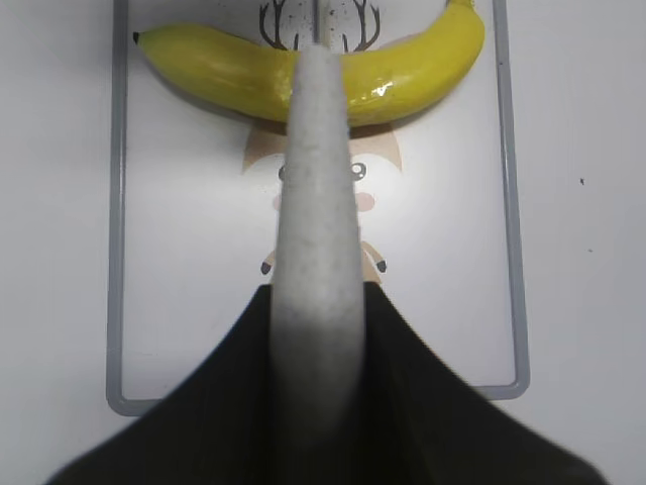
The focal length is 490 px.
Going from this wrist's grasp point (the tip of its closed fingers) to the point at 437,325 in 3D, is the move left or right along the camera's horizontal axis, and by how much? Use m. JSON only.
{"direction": "right", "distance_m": 0.063}

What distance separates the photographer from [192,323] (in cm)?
26.8

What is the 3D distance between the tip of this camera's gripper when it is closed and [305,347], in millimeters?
34

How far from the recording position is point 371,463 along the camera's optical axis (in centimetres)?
8.9

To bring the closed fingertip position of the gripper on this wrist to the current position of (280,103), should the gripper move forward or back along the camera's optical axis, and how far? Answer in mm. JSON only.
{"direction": "forward", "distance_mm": 130}

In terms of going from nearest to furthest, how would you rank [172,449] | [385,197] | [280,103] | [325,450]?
[172,449], [325,450], [280,103], [385,197]

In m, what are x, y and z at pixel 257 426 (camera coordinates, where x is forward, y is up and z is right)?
(0.077, -0.032, -0.010)

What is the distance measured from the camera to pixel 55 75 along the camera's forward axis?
28.0 cm

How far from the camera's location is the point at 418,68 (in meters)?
0.253

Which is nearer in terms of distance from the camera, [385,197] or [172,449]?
[172,449]

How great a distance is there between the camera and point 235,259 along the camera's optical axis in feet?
0.889

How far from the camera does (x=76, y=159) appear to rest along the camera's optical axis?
27.7 centimetres

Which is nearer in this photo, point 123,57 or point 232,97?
point 232,97

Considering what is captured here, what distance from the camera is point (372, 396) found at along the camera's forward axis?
92 mm

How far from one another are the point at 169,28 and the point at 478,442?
0.252m

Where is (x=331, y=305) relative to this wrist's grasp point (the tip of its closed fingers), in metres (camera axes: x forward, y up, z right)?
(-0.031, 0.010, 0.002)

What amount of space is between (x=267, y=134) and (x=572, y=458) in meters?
0.240

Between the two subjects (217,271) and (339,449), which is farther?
(217,271)

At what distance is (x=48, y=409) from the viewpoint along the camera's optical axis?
26.6 cm

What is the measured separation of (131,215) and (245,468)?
232mm

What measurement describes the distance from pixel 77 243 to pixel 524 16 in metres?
0.284

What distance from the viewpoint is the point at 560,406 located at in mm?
275

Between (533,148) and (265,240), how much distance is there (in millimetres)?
161

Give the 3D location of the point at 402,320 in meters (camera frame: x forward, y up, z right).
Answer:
(0.100, -0.020, 0.016)

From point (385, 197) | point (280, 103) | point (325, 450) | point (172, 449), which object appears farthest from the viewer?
point (385, 197)

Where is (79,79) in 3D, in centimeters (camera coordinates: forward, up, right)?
(28.0, 8.1, -13.8)

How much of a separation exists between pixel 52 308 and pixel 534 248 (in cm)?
26.7
